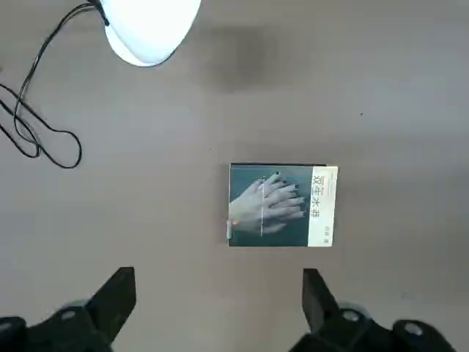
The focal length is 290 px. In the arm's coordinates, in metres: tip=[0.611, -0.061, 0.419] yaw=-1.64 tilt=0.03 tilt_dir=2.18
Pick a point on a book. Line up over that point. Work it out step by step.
Book: pixel (283, 204)
Going straight down, the gripper lands at: (239, 177)
Offset right in the picture ≈ 0.087 m
Offset up in the picture ≈ -0.055 m
Picture right, in the arm's axes = (cos(yaw), sin(yaw)) = (cos(-1.64), sin(-1.64)) = (-0.069, -0.998)
Picture up, in the arm's axes = (-sin(yaw), cos(yaw)) = (0.998, -0.069)
Move = offset right × picture right + offset up × picture up = 0.087 × (-0.069, -0.998) + (-0.055) × (0.998, -0.069) = (-0.061, -0.083) m
Goal = tip + move = (0.611, -0.061) + (-0.061, -0.083) = (0.550, -0.144) m
Length of the move = √((-0.061)² + (-0.083)²) = 0.103 m
Lined up to begin with (within 0.02 m)? 0.103 ≥ 0.02, so no
